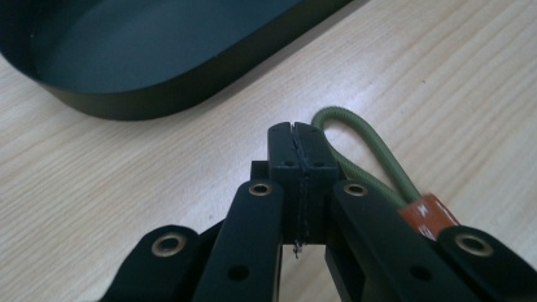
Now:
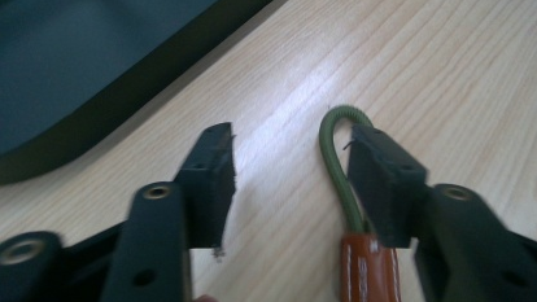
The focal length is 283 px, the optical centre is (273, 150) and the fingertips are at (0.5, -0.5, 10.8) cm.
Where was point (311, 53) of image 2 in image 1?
[382, 55]
